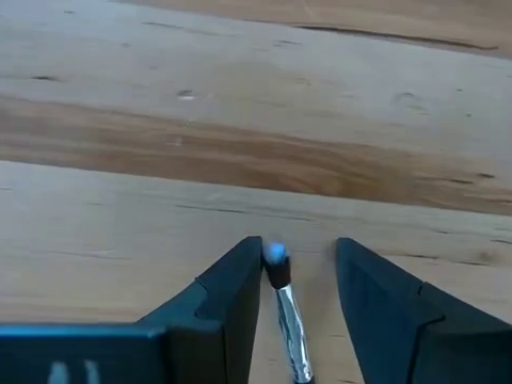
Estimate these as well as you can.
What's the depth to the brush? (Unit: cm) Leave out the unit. 10.4
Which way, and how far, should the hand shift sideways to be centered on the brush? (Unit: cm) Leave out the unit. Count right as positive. -0.8
